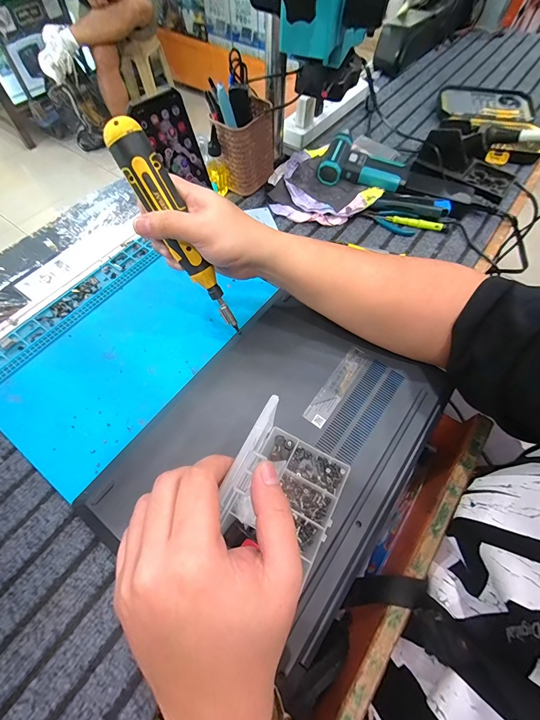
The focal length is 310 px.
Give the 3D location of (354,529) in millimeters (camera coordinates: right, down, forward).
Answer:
(78, 156, 290)

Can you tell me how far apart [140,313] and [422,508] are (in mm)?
420

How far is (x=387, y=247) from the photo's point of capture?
491mm

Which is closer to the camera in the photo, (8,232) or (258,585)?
(258,585)

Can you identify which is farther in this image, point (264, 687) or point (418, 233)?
point (418, 233)

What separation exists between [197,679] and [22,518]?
26.5 cm

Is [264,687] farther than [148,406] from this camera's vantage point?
No

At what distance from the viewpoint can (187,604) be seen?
5.93 inches

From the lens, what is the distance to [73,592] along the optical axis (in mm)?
284

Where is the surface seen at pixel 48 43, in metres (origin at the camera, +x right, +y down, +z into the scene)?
(-1.094, -1.561, 1.554)

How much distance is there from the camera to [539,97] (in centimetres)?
72.2

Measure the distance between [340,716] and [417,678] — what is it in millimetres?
73

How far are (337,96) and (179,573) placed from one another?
0.597 m

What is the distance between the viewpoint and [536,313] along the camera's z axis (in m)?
0.270

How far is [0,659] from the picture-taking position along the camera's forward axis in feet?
0.862

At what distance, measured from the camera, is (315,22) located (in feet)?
1.060

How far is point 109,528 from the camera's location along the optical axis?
0.286 metres

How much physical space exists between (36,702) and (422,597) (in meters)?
0.331

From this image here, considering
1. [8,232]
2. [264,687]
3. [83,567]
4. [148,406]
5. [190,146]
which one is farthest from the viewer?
[8,232]

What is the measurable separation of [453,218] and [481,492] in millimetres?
440

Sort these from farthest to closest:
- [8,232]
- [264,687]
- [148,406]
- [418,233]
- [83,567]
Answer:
[8,232] > [418,233] > [148,406] > [83,567] > [264,687]

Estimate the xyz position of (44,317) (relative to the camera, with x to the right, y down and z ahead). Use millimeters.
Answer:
(-302, -57, 420)

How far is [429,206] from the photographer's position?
49.9 cm
